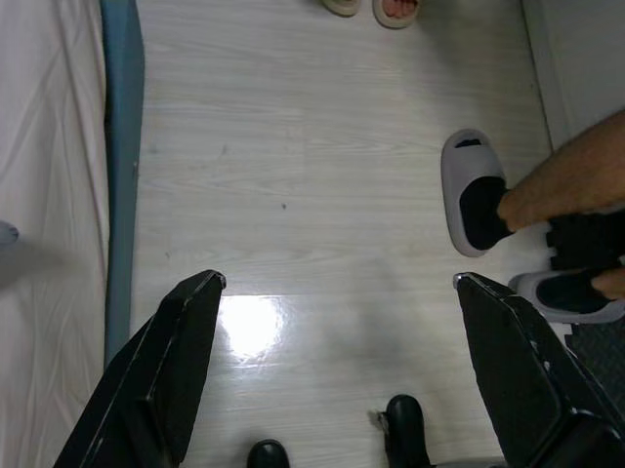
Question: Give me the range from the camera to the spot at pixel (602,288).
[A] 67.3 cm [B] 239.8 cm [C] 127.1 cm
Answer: A

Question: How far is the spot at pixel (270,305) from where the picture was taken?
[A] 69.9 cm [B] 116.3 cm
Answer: A

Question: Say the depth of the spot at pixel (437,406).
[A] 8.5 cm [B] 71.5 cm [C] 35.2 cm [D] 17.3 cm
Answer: B

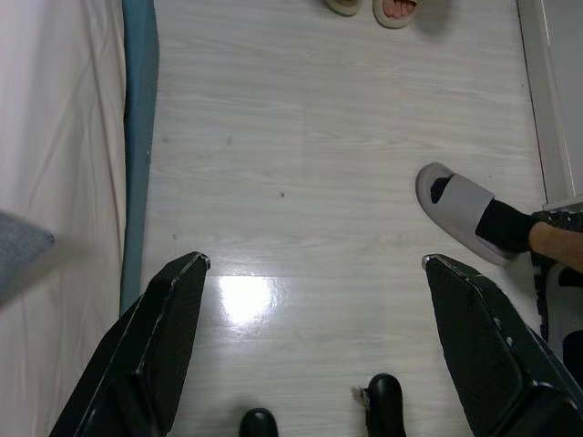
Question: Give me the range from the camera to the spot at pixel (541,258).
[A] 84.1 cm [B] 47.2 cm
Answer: A

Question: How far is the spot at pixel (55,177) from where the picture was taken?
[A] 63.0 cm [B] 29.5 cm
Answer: B

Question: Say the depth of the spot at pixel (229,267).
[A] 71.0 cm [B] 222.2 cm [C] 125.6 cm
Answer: A

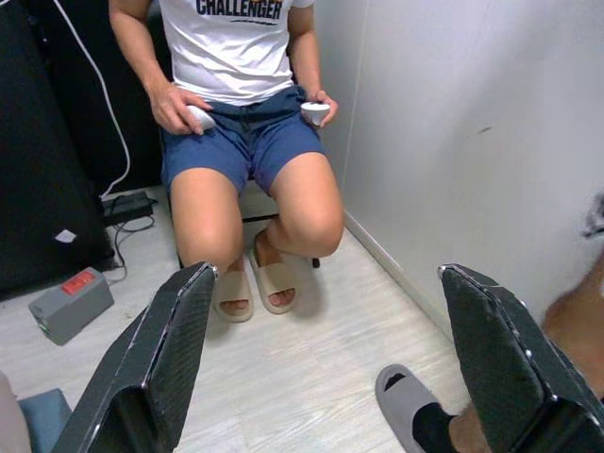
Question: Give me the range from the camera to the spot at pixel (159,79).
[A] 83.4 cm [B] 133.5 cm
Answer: A

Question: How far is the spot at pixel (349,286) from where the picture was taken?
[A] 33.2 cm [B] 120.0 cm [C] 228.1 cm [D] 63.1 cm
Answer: B

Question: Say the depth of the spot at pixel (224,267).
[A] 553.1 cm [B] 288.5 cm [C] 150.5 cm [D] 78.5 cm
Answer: D

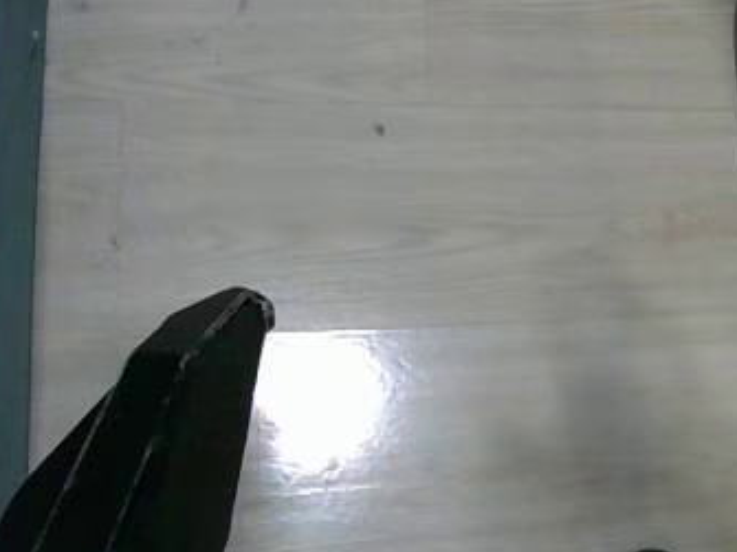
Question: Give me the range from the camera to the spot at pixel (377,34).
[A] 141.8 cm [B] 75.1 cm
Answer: B

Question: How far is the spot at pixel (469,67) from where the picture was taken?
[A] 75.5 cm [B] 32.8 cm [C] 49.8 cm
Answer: A

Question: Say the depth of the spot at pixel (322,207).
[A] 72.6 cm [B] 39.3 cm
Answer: A

